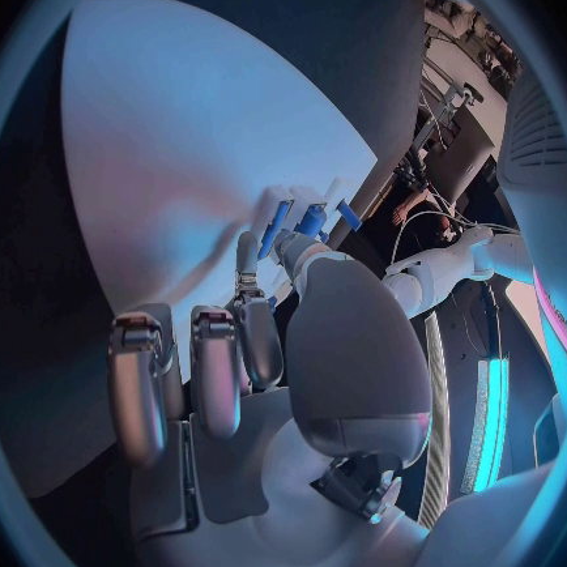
distance from camera to point (354, 139):
160 mm.
distance from camera to point (169, 129):
47 mm.
distance from camera to point (311, 174):
147 mm.
distance from camera to point (269, 90):
66 mm.
distance from camera to point (339, 129):
129 mm.
distance from camera to point (173, 251):
86 mm.
